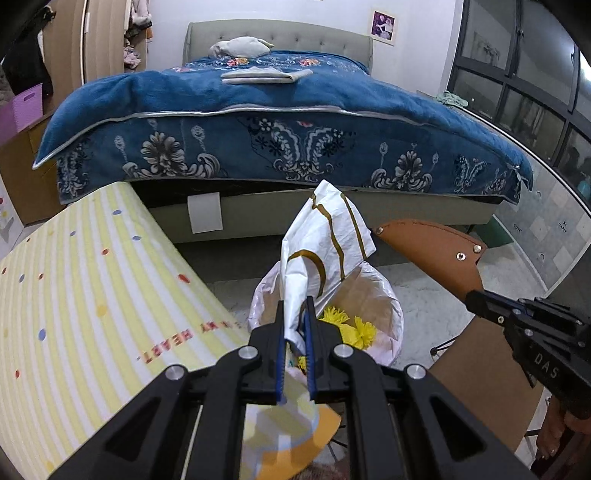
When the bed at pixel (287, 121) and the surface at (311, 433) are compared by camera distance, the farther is the bed at pixel (287, 121).
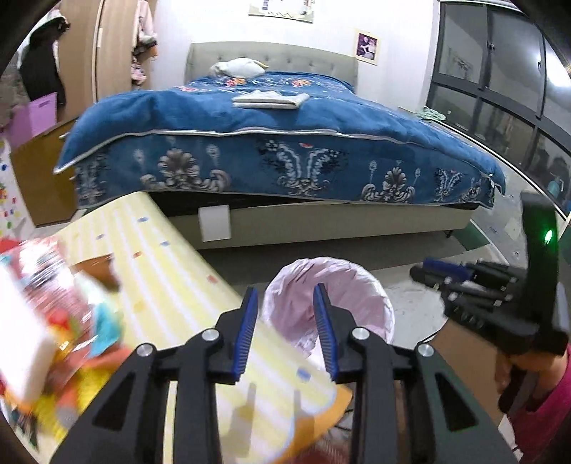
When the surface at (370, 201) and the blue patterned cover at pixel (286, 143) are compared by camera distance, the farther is the surface at (370, 201).
